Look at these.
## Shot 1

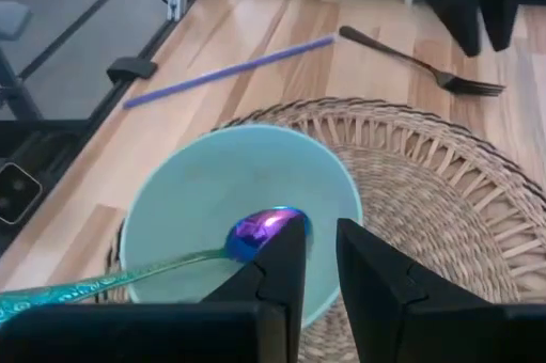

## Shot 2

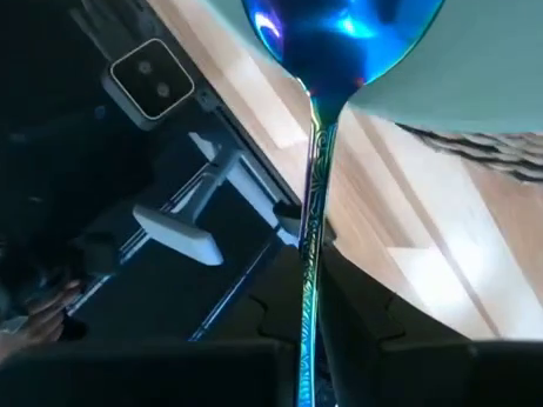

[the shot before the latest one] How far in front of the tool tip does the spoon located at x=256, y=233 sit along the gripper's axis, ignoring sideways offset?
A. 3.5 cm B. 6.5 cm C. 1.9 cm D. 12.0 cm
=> D.
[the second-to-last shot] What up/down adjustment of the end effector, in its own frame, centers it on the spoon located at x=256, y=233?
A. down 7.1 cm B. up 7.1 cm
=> A.
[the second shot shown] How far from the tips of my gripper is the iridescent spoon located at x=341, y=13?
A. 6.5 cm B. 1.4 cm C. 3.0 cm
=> A.
